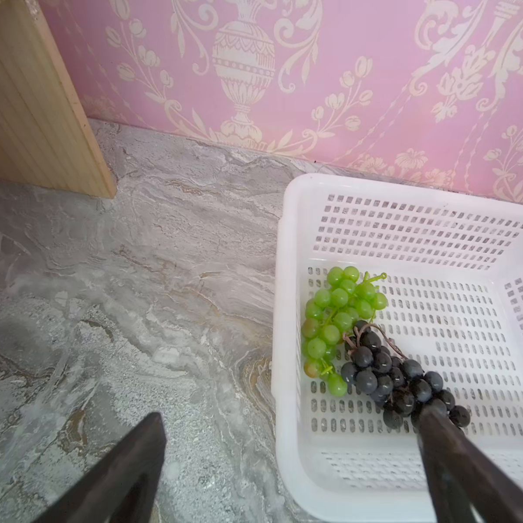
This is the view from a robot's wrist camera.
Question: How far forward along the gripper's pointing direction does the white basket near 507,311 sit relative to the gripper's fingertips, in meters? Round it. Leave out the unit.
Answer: 0.25

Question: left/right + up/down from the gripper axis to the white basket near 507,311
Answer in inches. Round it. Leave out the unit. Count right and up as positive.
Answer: [11, -6]

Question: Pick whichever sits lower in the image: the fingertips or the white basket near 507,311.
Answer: the fingertips

